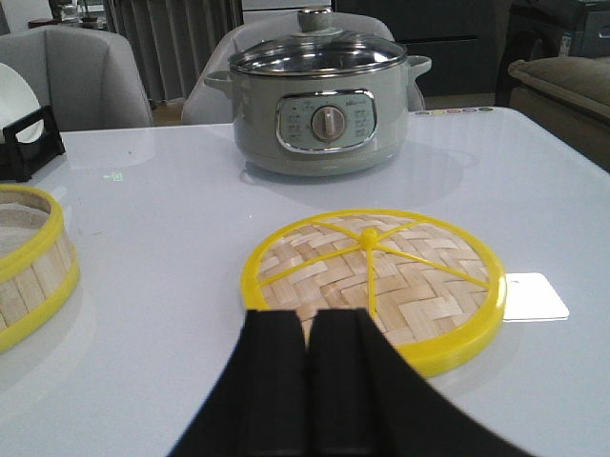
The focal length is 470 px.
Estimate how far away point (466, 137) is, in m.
0.738
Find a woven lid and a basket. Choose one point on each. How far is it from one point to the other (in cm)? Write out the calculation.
Woven lid: pixel (431, 285), depth ≈ 36.1 cm
Basket: pixel (39, 264), depth ≈ 38.8 cm
Offset in the image plane ≈ 31.4 cm
Depth offset = 38.8 - 36.1 = 2.7 cm
Total distance = sqrt(offset in the image plane^2 + depth offset^2) = sqrt(31.4^2 + 2.7^2) = 31.5 cm
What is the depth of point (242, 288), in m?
0.391
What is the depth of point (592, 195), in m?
0.542
